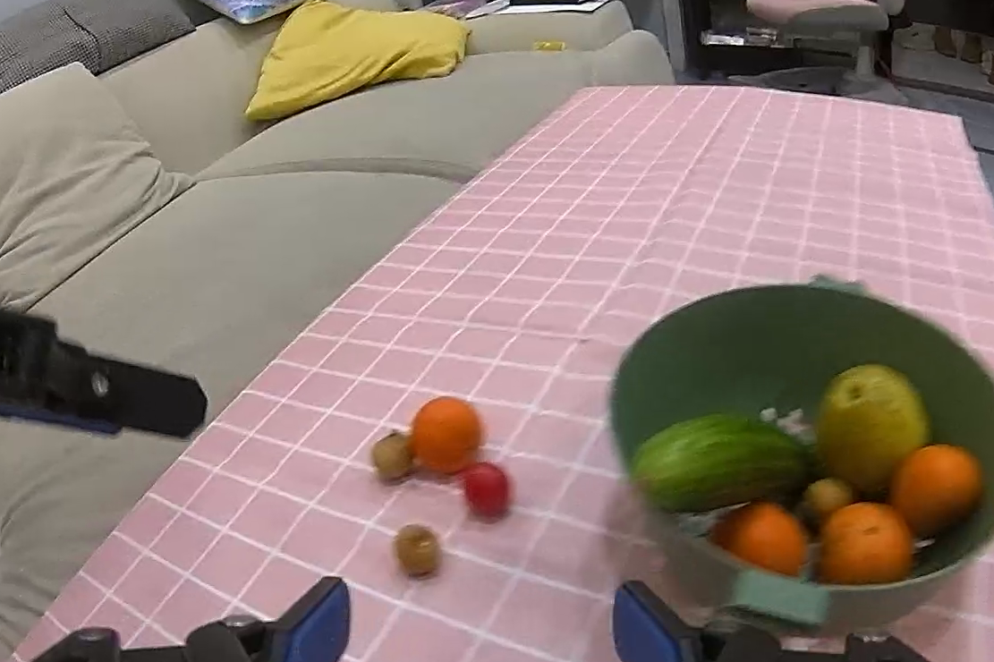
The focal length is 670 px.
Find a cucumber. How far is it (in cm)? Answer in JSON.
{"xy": [717, 462], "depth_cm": 23.6}
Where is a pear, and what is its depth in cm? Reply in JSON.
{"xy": [874, 418], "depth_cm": 27.7}
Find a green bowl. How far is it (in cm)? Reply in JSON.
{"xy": [717, 351], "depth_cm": 34.9}
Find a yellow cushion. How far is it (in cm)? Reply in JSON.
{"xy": [351, 55], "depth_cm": 121.4}
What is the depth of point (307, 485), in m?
0.41
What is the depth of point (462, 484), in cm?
36.0
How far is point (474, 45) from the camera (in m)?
1.44
